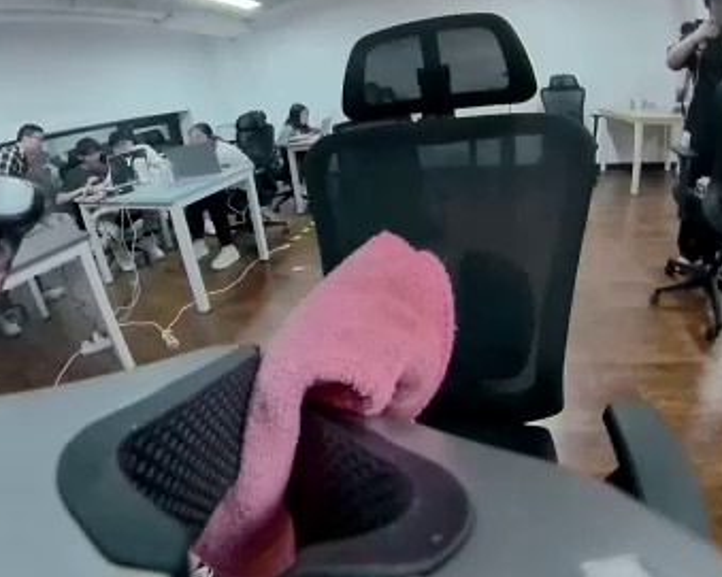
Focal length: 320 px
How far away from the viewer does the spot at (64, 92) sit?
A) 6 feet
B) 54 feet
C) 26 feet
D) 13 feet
A)
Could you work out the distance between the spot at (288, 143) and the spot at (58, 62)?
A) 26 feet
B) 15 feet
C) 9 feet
C)
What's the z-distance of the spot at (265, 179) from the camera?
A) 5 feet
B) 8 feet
B)
